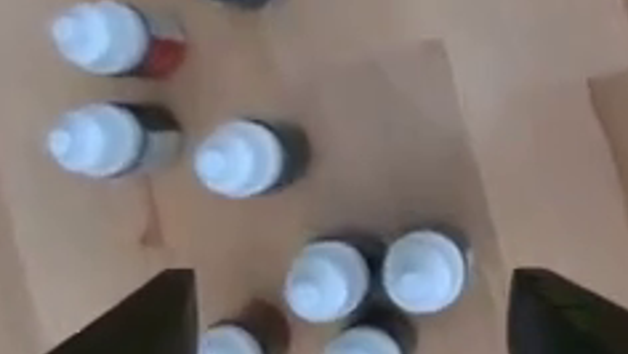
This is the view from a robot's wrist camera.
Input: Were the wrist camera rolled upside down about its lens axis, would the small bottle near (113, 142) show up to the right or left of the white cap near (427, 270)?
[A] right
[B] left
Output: [A]
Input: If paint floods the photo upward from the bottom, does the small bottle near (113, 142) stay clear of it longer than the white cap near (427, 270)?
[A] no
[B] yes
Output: [B]
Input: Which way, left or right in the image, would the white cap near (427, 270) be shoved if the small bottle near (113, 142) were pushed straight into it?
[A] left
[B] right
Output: [B]
